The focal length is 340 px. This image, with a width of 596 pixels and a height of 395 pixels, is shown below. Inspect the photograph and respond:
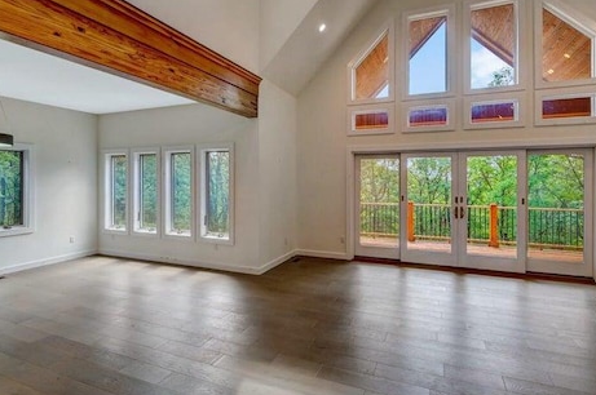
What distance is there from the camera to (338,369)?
280 cm

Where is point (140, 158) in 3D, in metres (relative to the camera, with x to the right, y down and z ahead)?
(-3.22, -0.82, 6.73)

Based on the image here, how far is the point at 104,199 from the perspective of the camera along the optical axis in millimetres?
6980

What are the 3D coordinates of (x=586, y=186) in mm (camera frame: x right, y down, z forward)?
(4364, -191, 5360)

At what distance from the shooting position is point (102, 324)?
140 inches

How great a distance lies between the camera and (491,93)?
5.57m

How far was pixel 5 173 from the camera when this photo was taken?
565 cm

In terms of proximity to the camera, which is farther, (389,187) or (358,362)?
(389,187)

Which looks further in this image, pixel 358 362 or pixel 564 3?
pixel 564 3

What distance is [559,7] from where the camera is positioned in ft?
17.0

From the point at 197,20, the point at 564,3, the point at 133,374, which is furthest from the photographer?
the point at 564,3

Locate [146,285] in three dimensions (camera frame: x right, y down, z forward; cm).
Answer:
(-219, 125, 487)

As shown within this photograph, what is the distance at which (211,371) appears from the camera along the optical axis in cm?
274

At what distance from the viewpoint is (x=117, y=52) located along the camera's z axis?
2788 mm

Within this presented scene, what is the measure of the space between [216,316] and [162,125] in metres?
4.11

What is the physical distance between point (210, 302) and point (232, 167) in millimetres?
2301

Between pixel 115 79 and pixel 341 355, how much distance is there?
437cm

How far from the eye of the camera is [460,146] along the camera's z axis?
18.8 ft

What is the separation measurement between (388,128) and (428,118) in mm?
685

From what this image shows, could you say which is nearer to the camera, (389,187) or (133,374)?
(133,374)

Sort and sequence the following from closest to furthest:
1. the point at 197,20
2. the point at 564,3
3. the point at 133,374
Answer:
the point at 133,374 → the point at 197,20 → the point at 564,3

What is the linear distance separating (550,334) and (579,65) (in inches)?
164

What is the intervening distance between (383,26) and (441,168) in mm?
2770
